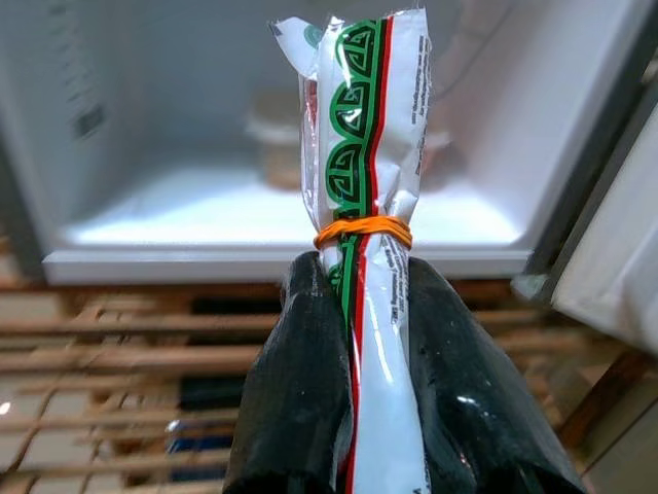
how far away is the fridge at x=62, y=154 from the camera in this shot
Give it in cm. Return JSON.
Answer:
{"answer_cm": 31.2}
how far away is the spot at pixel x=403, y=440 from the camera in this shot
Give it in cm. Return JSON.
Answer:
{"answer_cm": 6.2}
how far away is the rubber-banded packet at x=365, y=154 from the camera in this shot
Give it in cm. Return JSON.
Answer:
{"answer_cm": 8.3}
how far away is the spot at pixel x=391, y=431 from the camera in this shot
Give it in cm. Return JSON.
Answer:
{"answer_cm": 6.2}
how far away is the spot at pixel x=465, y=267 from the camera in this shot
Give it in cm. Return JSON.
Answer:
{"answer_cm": 36.1}
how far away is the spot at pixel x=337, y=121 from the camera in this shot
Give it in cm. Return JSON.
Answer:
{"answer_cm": 8.3}
